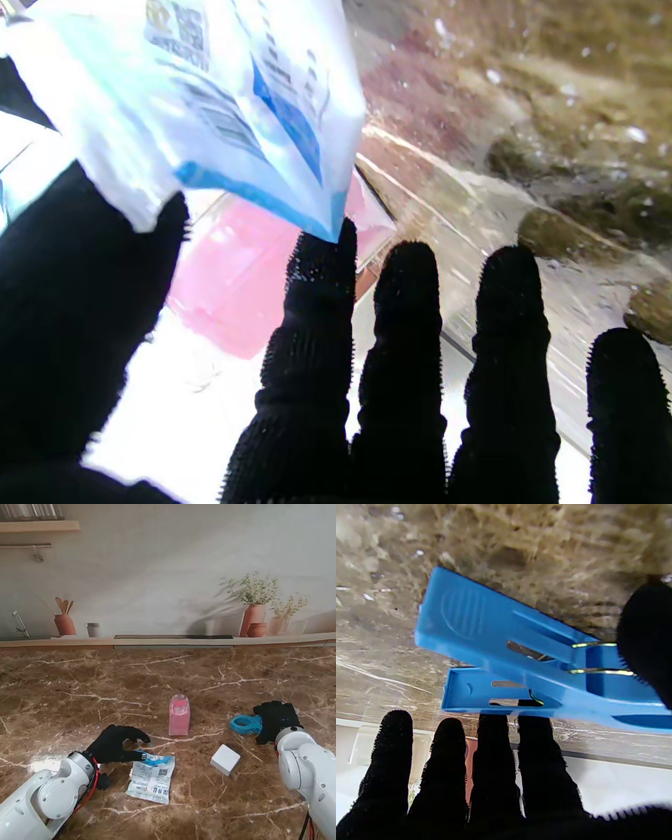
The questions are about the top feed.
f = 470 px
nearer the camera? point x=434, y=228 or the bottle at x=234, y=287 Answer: Should be point x=434, y=228.
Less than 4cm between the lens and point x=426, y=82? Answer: No.
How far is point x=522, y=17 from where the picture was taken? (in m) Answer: 0.065m.
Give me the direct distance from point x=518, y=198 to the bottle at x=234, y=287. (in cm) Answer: Somewhere around 14.2cm.
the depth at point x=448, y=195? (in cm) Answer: Point x=448, y=195 sits about 14.5cm away.
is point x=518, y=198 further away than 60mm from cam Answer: Yes.
